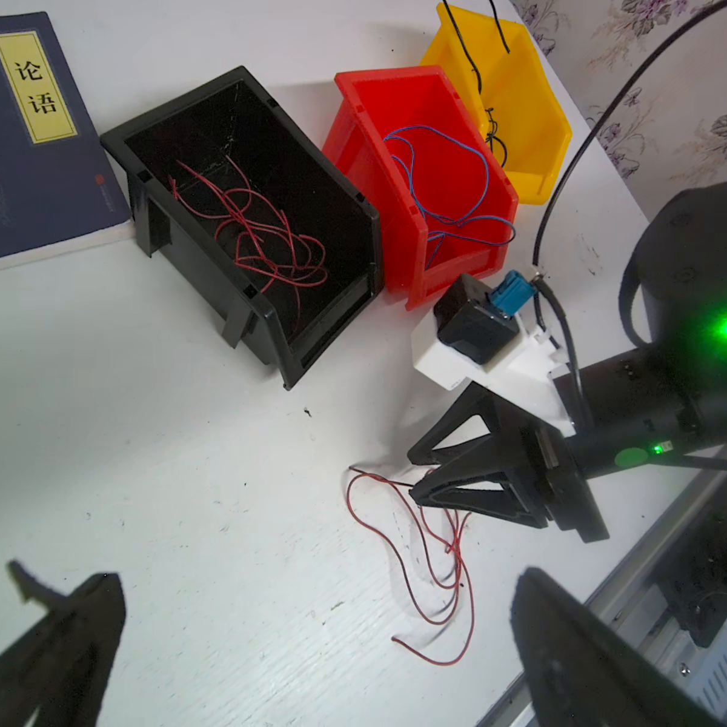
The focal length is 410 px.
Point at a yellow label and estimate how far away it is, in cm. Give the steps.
Position in the image: (45, 114)
Opposite edges: (13, 93), (54, 76)
Span in pixels = √((54 − 13)² + (93 − 76)²) = 44 px
Physical span ≈ 3.1 cm
Depth = focal length × physical span ÷ span in pixels = 410 × 3.1 ÷ 44 = 28.9 cm
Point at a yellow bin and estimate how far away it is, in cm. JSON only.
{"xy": [530, 119], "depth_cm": 44.8}
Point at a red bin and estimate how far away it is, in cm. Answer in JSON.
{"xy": [393, 99], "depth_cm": 36.9}
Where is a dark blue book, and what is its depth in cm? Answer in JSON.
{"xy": [5, 192], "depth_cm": 27.8}
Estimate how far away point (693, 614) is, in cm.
36.7
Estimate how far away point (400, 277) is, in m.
0.35
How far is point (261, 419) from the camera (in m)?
0.30
